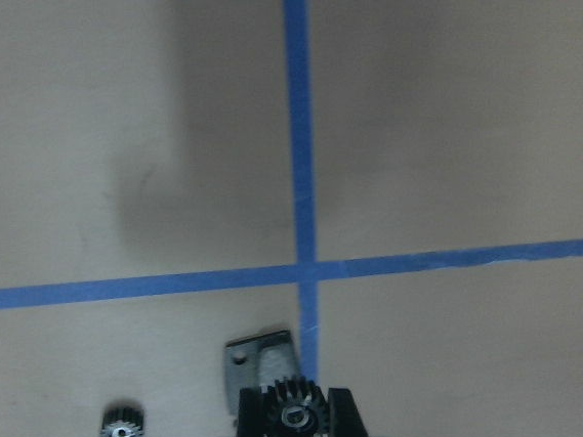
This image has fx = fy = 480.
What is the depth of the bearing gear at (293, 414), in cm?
14.5
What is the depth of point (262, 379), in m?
0.24
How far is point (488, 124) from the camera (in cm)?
21.6
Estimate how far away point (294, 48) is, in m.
0.19
